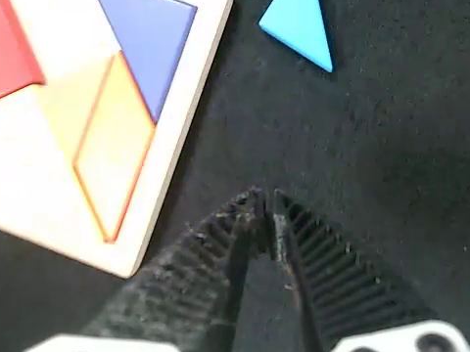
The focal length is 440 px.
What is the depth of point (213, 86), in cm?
18.3
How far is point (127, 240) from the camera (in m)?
0.181
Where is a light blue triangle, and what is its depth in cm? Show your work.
Location: (299, 12)
Edge pixels: (258, 23), (321, 9)
Apparent span = √((321 - 258)² + (23 - 9)²) = 65 px
Actual span ≈ 2.5 cm
Distance = focal length · actual span / apparent span = 440 · 2.5 / 65 = 16.9 cm
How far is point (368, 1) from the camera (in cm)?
18.0
